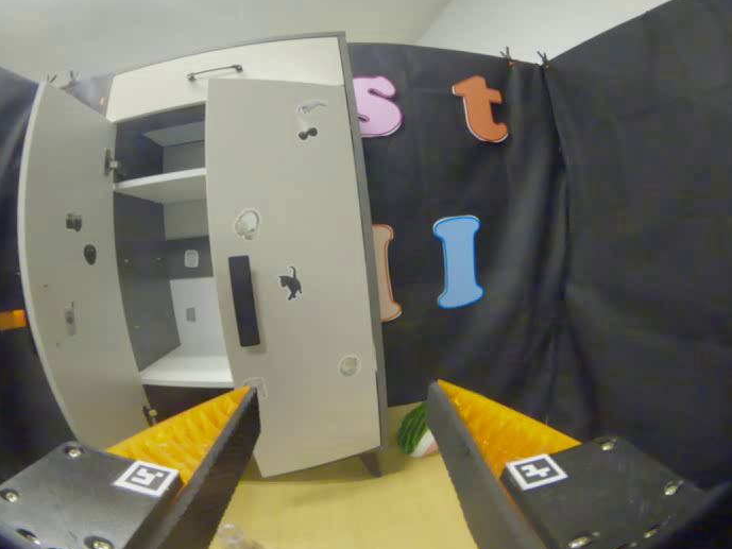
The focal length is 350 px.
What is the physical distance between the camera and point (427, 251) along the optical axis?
0.99m

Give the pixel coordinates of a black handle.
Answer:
(241, 299)

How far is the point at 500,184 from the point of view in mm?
1010

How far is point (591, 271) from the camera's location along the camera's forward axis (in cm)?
95.5

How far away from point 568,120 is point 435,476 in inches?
52.22

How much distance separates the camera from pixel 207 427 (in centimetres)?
10.7

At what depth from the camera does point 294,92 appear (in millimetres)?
510

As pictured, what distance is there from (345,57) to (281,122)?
0.764ft

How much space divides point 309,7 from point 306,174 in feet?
7.12

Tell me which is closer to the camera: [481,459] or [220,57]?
[481,459]

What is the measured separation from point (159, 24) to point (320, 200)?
229.4 cm

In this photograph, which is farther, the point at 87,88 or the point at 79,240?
the point at 87,88

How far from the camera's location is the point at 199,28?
1550 mm

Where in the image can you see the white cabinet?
[232,78]

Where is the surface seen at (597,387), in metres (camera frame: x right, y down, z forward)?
(0.786, 0.445, 0.898)

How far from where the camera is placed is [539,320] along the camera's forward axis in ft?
3.51

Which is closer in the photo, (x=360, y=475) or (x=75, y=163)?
(x=75, y=163)

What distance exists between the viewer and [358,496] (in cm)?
61.9

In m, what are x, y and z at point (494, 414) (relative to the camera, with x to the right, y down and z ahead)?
(0.052, 0.064, 0.119)
